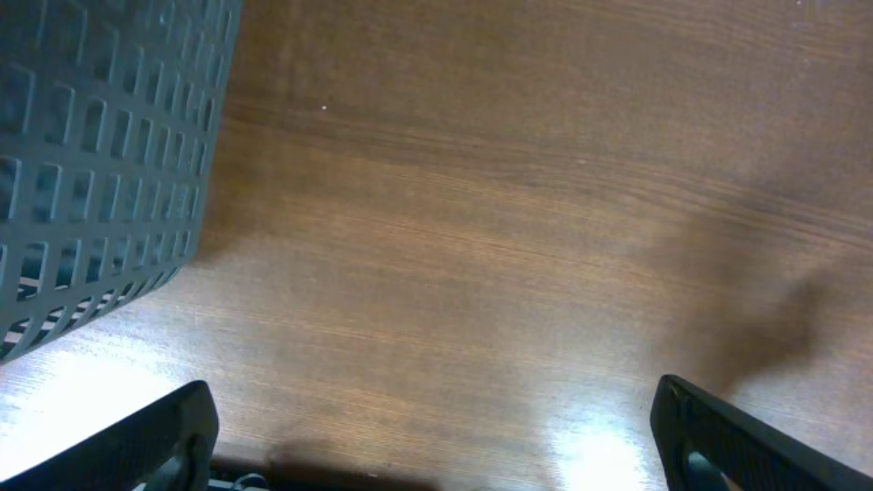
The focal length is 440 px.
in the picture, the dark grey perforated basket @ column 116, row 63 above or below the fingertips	above
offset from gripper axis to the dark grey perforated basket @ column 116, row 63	16.9 cm to the left / 5.7 cm up
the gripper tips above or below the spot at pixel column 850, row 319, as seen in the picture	below
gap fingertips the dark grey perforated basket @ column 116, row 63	25.2 cm
